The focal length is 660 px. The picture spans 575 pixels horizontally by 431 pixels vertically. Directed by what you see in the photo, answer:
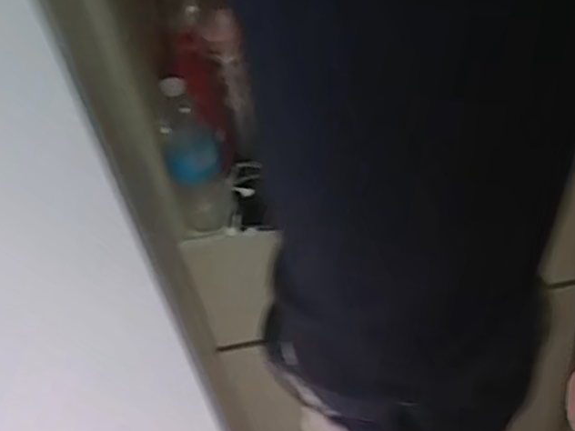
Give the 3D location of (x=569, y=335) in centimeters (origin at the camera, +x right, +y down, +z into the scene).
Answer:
(56.1, 23.9, 126.8)

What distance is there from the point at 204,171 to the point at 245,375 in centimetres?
40.1

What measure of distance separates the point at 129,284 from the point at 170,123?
0.233 metres

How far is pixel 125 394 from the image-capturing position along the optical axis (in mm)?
1034

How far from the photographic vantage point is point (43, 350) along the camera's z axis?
97.1 centimetres

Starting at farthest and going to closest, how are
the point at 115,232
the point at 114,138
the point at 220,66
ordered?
the point at 220,66, the point at 114,138, the point at 115,232

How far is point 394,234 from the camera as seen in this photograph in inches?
23.94

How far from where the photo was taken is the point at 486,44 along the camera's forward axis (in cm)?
31.5

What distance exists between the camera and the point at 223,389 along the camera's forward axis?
1.204 meters

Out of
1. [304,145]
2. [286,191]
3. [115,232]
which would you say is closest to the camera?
[304,145]

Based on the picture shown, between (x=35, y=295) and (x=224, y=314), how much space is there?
0.326m

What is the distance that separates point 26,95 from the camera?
2.390ft

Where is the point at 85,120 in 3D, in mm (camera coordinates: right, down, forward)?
(-213, -100, 717)

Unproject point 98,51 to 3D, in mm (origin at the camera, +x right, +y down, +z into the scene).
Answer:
(-232, -202, 836)

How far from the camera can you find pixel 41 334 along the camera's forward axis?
0.953 meters

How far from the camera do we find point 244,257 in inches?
41.55

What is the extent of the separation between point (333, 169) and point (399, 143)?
0.086m

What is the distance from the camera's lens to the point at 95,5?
791 mm

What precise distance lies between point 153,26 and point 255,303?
1.605 feet

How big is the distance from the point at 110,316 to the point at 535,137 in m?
0.668

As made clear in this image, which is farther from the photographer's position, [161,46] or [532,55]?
[161,46]

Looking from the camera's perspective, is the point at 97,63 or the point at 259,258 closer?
the point at 97,63

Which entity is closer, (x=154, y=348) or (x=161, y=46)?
(x=154, y=348)
